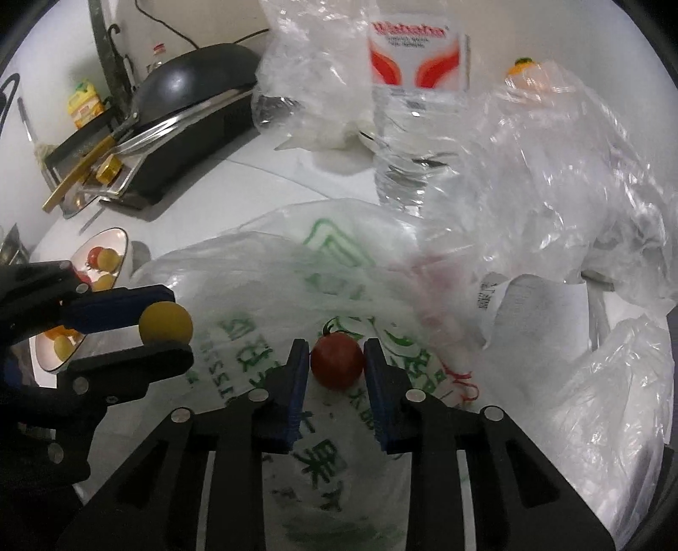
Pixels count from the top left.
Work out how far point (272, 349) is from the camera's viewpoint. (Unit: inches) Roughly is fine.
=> 6 inches.
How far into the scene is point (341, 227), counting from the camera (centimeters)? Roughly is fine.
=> 14 centimeters.
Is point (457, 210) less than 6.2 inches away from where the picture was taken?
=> Yes.
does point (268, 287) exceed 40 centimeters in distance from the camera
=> No.
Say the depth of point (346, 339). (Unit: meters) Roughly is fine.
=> 0.12 meters.
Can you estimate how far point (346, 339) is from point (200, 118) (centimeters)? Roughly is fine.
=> 33 centimeters.
